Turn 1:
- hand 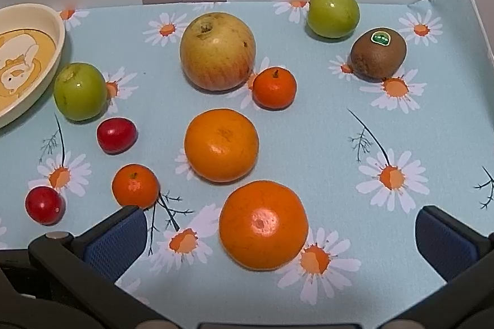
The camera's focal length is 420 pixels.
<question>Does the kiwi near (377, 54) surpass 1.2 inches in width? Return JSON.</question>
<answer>{"estimate": true}</answer>
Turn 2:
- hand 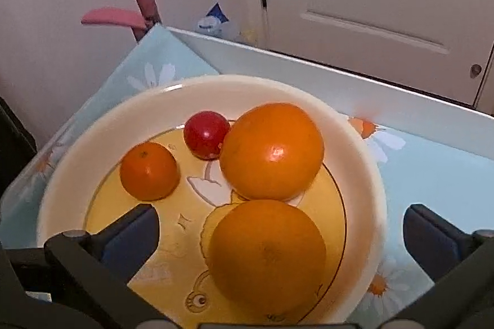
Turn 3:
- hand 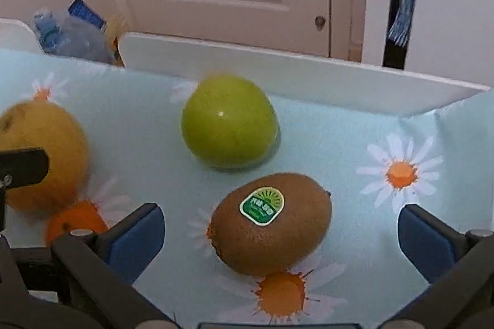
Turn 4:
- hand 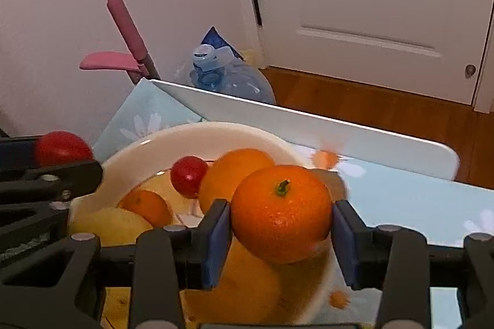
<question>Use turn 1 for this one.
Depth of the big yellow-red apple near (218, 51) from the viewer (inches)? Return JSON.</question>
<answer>{"estimate_in": 14}</answer>
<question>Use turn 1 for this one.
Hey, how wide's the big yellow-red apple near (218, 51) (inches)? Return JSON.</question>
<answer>{"estimate_in": 3}</answer>
